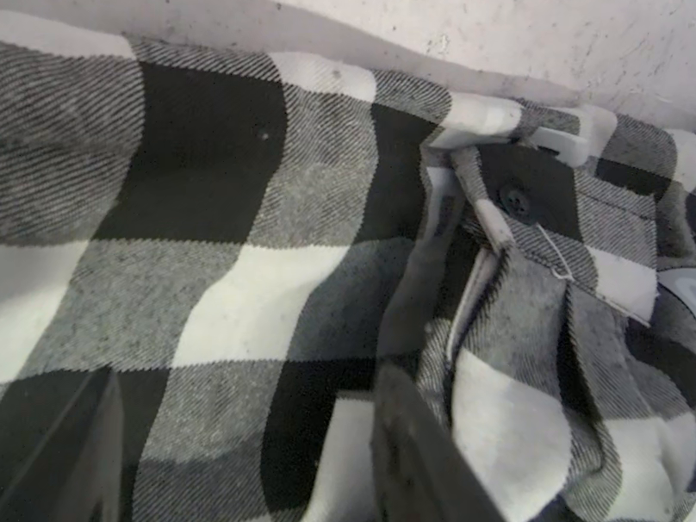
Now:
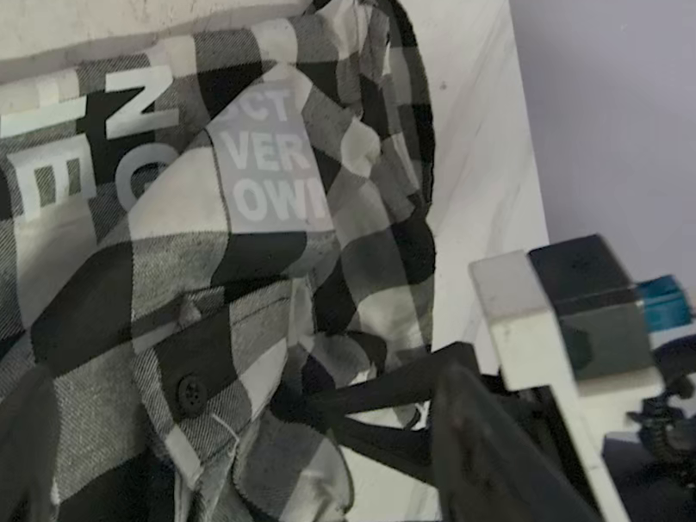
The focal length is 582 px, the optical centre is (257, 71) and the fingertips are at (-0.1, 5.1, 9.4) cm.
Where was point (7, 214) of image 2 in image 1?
[413, 234]
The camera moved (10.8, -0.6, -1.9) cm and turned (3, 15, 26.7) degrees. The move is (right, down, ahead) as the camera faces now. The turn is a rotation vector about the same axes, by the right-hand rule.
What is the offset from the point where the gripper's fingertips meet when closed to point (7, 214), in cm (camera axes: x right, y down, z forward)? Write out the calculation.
In image 1: (413, 234)
Lens distortion: small
With the camera's turn undone = (413, 234) rotated by (-3, -15, -26.7) degrees = (324, 207)
Shift in x = 324 − 7 = 317 px
Pixels from centre = 324 − 257 = 67 px
Depth = (focal length × move right − pixels from centre × move ahead) ÷ shift = (582 × 10.8 − 67 × (-1.9)) ÷ 317 = (6285.6 − (-127.3)) ÷ 317 = 6412.9 ÷ 317 = 20.2 cm
Right of the camera ≈ -8.7 cm
Down from the camera ≈ 4.6 cm
Offset = (right, down, depth) − fingertips = (-8.7, 4.6, 20.2) − (-0.1, 5.1, 9.4) = (-8.6, -0.5, 10.8) cm
Would closing now pinch that exact spot? no
